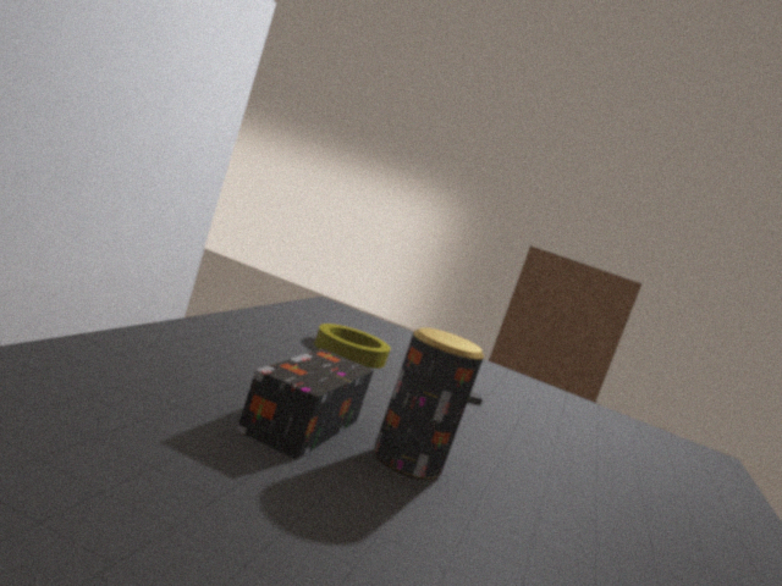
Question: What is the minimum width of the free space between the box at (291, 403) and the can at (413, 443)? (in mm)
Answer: 36

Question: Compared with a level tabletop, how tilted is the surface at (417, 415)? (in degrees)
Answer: 90

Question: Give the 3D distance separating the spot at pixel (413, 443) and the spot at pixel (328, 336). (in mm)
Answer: 334

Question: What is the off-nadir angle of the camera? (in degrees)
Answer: 81

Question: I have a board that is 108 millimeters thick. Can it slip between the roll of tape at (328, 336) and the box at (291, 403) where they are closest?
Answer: yes

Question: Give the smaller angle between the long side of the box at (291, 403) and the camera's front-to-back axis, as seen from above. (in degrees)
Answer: 16

